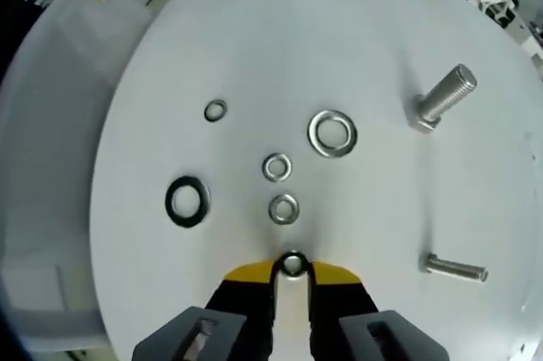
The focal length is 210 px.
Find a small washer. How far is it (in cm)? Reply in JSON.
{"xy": [278, 157], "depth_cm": 13.4}
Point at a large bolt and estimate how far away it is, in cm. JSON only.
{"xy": [428, 107], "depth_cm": 11.9}
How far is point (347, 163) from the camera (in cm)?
13.3
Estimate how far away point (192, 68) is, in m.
0.15
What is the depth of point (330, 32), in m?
0.16
